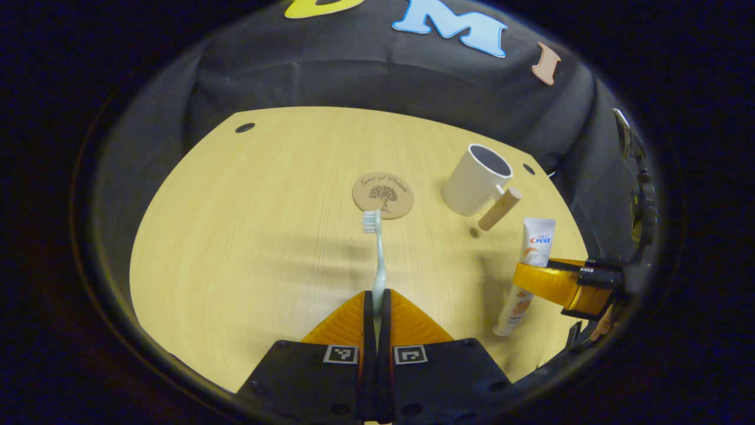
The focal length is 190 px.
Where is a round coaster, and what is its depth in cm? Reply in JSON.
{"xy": [381, 192], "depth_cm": 29.7}
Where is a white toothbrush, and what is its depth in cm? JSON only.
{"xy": [370, 222], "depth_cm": 16.4}
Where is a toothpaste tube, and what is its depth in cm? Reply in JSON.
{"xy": [538, 226], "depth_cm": 14.9}
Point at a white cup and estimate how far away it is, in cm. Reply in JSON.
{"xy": [481, 176], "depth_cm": 22.8}
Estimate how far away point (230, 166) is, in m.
0.283
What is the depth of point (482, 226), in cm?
24.8
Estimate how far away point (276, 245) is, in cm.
22.0
